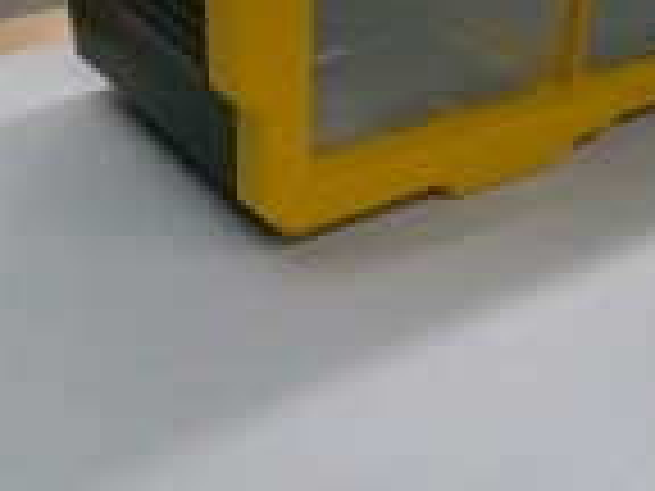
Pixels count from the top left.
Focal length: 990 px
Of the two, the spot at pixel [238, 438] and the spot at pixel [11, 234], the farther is the spot at pixel [11, 234].
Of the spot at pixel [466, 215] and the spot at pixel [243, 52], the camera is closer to the spot at pixel [243, 52].
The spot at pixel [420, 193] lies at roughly 345 millimeters from the camera.
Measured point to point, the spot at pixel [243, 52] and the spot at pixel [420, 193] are 103 millimeters apart.
